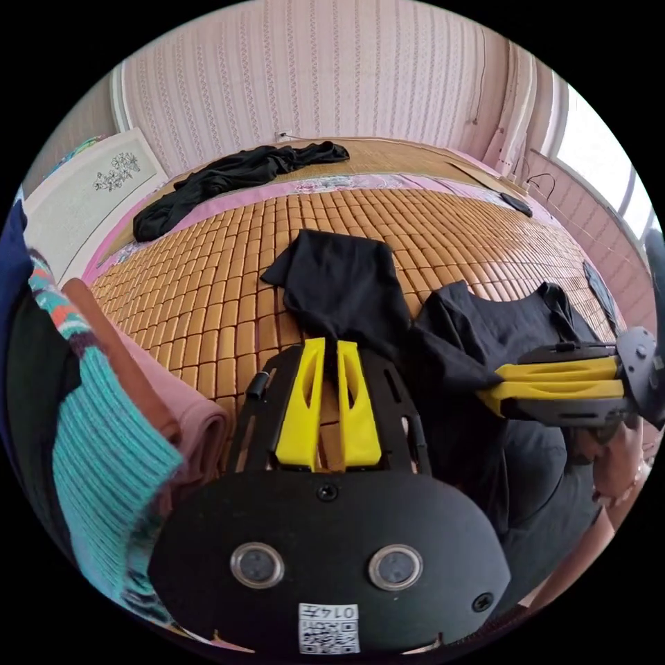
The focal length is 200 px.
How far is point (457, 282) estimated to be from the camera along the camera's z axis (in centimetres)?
20.4

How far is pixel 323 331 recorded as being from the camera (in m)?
0.179

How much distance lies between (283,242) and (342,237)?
3.33 inches

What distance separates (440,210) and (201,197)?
1.926ft

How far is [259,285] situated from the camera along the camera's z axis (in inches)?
8.46

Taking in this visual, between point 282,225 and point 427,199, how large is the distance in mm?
319

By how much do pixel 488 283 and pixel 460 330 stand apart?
0.415 ft

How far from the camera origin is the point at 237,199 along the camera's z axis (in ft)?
1.170

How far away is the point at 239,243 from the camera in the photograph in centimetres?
26.0

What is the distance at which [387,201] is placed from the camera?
0.322m

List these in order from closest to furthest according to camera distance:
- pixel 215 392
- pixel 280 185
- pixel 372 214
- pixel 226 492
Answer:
pixel 226 492, pixel 215 392, pixel 372 214, pixel 280 185

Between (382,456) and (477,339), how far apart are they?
161 millimetres

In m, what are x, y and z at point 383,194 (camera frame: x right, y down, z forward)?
(0.103, -0.303, 0.338)

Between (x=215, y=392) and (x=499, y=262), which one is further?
(x=499, y=262)

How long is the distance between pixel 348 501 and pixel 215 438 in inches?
5.18

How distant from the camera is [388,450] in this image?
0.062 meters

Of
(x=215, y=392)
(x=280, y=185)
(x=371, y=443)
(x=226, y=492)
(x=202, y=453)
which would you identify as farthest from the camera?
(x=280, y=185)

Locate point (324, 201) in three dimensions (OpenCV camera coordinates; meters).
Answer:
(-0.019, -0.261, 0.319)

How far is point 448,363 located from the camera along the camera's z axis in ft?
0.469

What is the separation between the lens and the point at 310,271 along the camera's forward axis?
0.215 m

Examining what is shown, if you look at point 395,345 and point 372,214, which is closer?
point 395,345

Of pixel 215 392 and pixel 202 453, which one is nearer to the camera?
pixel 202 453

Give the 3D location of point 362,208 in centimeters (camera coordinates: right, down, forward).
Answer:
(5.1, -23.7, 30.6)
